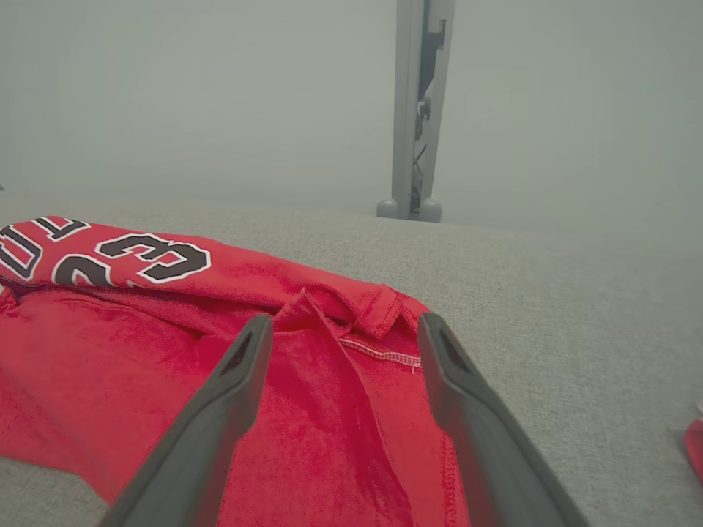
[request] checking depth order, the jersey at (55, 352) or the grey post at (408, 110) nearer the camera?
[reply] When the jersey at (55, 352) and the grey post at (408, 110) are compared by distance to the camera, the closer is the jersey.
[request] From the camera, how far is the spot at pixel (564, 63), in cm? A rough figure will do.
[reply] From where the picture was taken, the spot at pixel (564, 63) is about 49cm away.
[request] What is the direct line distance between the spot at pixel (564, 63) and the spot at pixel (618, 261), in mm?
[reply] From the spot at pixel (564, 63) to the spot at pixel (618, 261) it is 323mm.
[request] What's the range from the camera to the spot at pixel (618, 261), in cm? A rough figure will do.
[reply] From the viewpoint of this photo, the spot at pixel (618, 261) is 31cm away.
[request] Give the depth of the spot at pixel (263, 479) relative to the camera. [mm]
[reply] The distance between the lens and the spot at pixel (263, 479) is 155mm.
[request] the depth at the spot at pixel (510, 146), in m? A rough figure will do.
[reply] From where the picture was taken, the spot at pixel (510, 146) is about 0.57m away.
